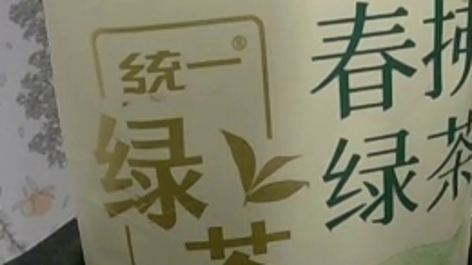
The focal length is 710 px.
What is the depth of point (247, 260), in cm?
9.1
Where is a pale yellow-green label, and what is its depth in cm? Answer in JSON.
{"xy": [269, 84], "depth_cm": 8.4}
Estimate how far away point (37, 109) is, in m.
0.387
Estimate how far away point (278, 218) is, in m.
0.090
